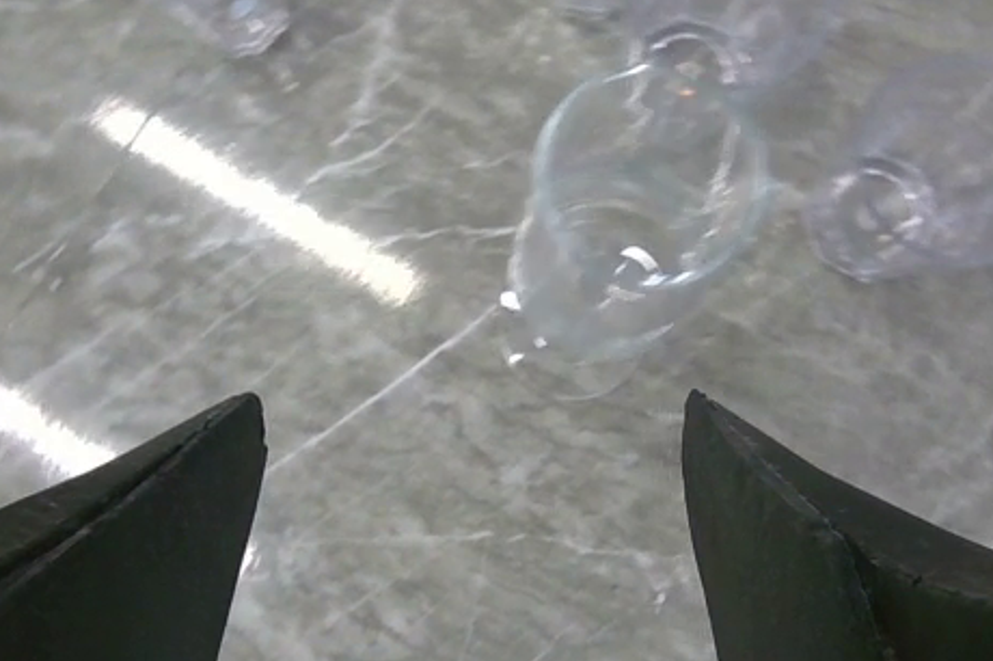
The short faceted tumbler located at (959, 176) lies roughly 36 cm from the fingertips.
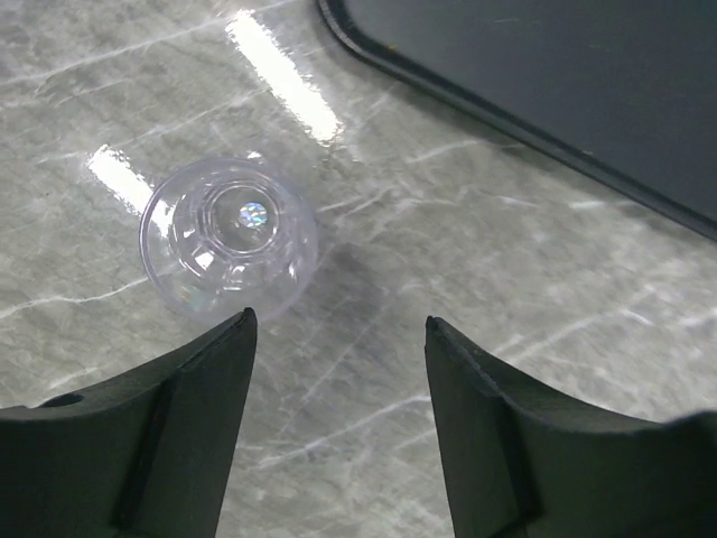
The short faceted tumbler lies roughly 11 cm from the fingertips.
